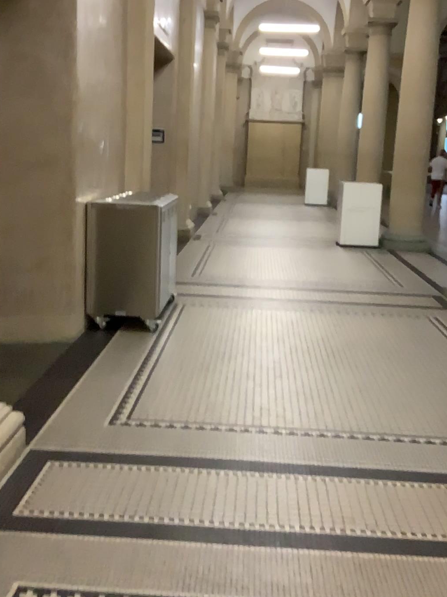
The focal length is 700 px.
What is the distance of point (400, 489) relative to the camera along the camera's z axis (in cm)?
316

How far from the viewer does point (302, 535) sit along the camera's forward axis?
9.11 feet

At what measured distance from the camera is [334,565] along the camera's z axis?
258 centimetres

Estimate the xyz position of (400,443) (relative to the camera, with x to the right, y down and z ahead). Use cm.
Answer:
(91, 74, 365)

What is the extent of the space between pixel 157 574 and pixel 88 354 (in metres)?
2.63

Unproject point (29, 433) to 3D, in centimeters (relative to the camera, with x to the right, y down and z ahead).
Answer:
(-98, 68, 362)

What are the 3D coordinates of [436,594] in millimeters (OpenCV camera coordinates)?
(724, 1002, 2444)

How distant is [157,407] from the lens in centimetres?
404

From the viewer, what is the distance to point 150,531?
276cm

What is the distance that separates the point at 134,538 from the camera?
271cm

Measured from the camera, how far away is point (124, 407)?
4.02m

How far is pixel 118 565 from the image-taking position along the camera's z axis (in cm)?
254

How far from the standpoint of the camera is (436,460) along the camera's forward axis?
3465mm
